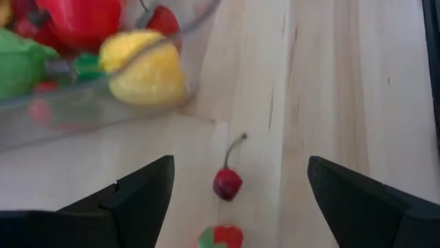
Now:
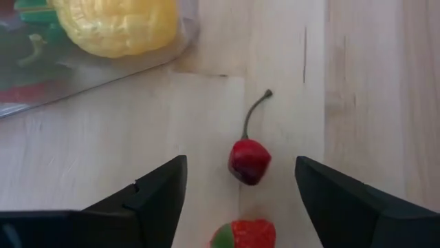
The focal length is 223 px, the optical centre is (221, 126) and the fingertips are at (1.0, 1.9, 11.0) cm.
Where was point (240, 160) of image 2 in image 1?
[221, 182]
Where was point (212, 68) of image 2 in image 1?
[205, 114]
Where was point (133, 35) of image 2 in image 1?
[156, 95]
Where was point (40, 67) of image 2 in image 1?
[84, 107]
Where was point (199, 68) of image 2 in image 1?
[196, 114]
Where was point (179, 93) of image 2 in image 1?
[180, 130]
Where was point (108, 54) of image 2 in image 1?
[135, 102]
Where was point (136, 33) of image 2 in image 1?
[159, 94]
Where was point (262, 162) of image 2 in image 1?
[236, 185]
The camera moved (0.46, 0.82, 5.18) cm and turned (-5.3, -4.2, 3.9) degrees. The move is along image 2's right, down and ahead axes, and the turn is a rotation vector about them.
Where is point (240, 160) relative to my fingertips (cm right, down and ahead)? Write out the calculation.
In image 1: (221, 182)
Lens distortion: small
With the camera's turn undone = (221, 182) rotated by (5.3, 4.2, -3.9) degrees = (240, 160)
Parallax in x = 240 - 240 = 0 px, too small to triangulate
Estimated depth: about 10.5 cm
Right of the camera = (x - centre x) * depth / focal length = (240 - 221) * 10.5 / 223 = 0.9 cm
Down from the camera = (y - centre y) * depth / focal length = (160 - 126) * 10.5 / 223 = 1.6 cm
Offset = (right, down, depth) - fingertips = (0.9, 1.6, 10.5) - (1.0, 1.9, 11.0) = (-0.1, -0.3, -0.5) cm
Between the fingers? yes
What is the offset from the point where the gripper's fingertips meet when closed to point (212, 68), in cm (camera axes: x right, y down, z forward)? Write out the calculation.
In image 1: (205, 114)
Lens distortion: small
With the camera's turn undone = (205, 114) rotated by (5.3, 4.2, -3.9) degrees = (220, 94)
Parallax in y = 94 - 68 = 26 px
Pixels from centre = 94 - 126 = -32 px
Depth = (focal length * move down - pixels from centre * move ahead) / parallax = (223 * 0.82 - (-32) * 5.18) / 26 = (182.86 - (-165.76)) / 26 = 348.62 / 26 = 13.4 cm
Right of the camera = (x - centre x) * depth / focal length = (212 - 221) * 13.4 / 223 = -0.5 cm
Down from the camera = (y - centre y) * depth / focal length = (68 - 126) * 13.4 / 223 = -3.5 cm
Offset = (right, down, depth) - fingertips = (-0.5, -3.5, 13.4) - (1.0, 1.9, 11.0) = (-1.5, -5.4, 2.4) cm
Between the fingers? no
